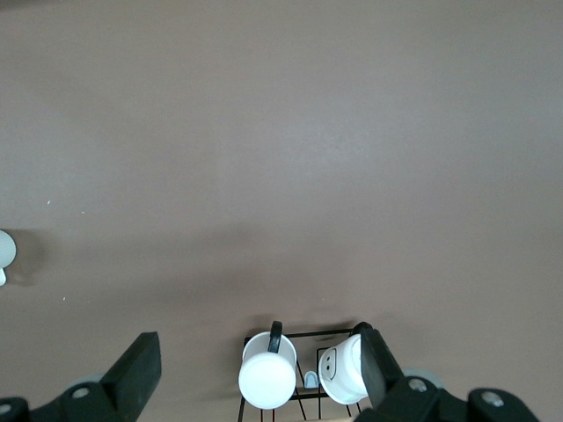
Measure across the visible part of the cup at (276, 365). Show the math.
Physical span ~ 8.3 cm
Endpoints: (242, 365), (295, 365)
Apparent span = 295 - 242 = 53 px
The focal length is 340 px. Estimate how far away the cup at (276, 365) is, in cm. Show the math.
Distance = focal length * physical span / apparent span = 340 * 8.3 / 53 = 53.2 cm
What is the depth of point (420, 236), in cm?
64.7
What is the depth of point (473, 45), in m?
0.611
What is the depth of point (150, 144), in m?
0.621
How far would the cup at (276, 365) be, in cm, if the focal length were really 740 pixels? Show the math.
Distance = focal length * physical span / apparent span = 740 * 8.3 / 53 = 115.9 cm
